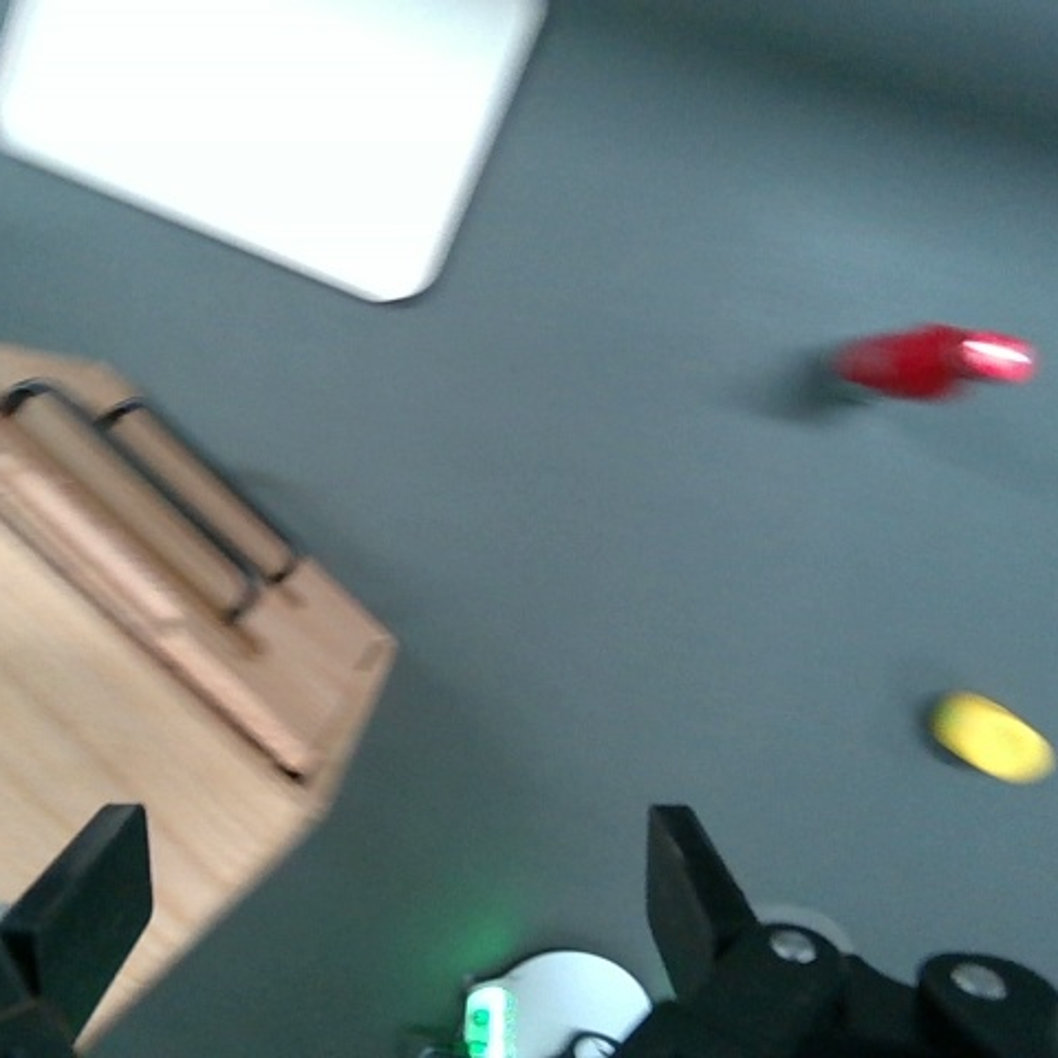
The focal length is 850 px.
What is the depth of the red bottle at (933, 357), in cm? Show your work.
Real span ≈ 4.9 cm
Opposite edges: (933, 325), (933, 400)
Span in the image = 400 − 325 = 75 px
Distance from the camera = focal length × real span / span in the image = 850 × 4.9 / 75 = 55.5 cm
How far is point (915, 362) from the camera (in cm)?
54.6
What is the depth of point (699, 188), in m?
0.658
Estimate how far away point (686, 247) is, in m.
0.665
